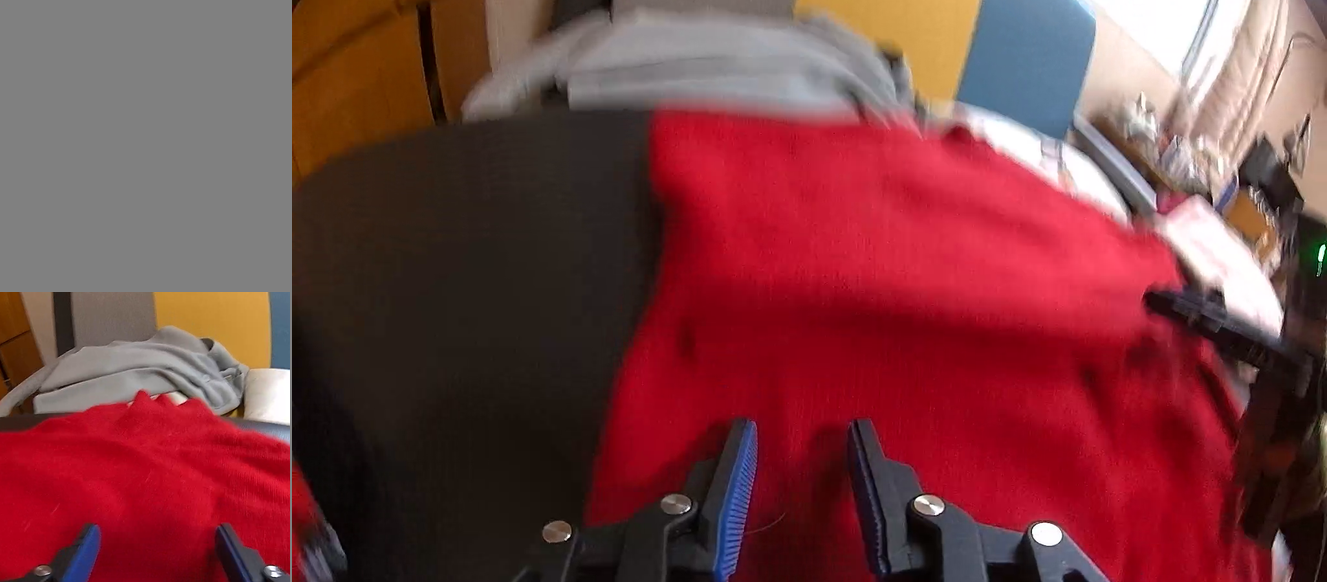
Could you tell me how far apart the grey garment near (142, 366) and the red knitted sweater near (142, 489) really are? 18.6 inches
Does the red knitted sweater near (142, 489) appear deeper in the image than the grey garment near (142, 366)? nope
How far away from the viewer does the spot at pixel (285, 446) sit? 6.5 inches
